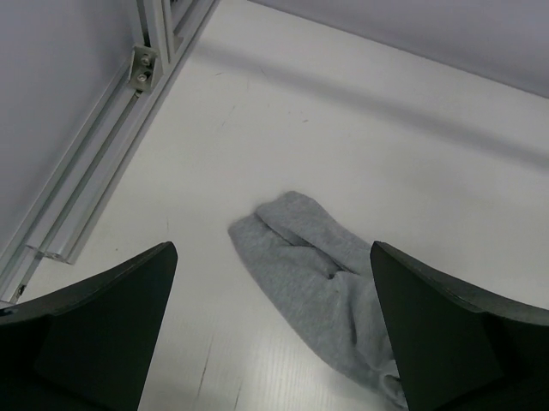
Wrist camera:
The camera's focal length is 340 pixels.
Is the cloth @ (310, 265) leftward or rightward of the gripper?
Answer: Right.
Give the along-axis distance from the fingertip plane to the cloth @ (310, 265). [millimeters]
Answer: 127 mm.
